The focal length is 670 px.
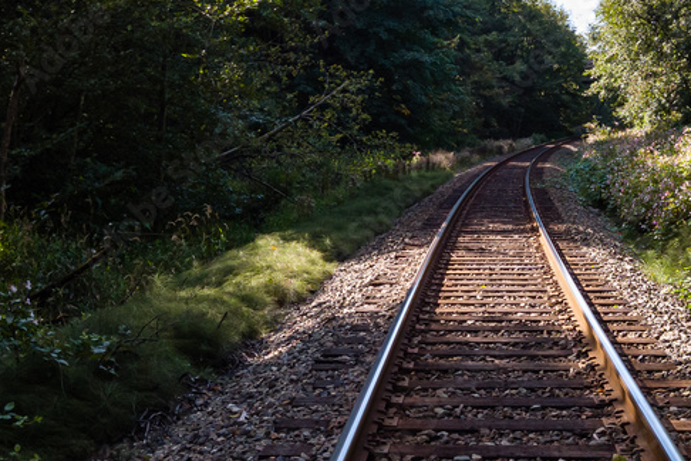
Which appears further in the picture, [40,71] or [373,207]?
[373,207]

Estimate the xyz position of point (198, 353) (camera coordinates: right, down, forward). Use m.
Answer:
(-1.20, 1.06, 6.07)

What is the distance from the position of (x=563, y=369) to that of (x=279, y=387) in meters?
2.19

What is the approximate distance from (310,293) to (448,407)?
3979 millimetres

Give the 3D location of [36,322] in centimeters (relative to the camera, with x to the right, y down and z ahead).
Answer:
(-237, 74, 587)

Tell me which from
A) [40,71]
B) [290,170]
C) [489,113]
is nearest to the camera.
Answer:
[40,71]

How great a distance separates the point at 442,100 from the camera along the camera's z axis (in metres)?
27.3

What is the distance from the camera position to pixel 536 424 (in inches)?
160

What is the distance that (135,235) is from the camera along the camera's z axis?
10.6 meters

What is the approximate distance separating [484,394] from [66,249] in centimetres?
619

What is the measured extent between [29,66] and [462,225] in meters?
6.97

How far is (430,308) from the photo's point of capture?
693cm

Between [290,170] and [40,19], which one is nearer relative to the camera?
[40,19]

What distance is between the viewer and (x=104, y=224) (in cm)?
1107

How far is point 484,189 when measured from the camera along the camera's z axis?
18039mm

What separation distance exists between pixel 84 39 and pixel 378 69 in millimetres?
14521

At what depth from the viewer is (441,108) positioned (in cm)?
2757

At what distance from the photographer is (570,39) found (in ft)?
201

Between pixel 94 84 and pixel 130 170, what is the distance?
4.34ft

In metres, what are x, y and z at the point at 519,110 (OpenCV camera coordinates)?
(15.54, -10.65, 57.73)

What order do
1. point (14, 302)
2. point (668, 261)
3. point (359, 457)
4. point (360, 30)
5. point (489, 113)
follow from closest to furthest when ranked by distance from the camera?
1. point (359, 457)
2. point (14, 302)
3. point (668, 261)
4. point (360, 30)
5. point (489, 113)

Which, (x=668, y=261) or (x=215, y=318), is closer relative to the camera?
(x=215, y=318)

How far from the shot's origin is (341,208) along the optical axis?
1428 cm
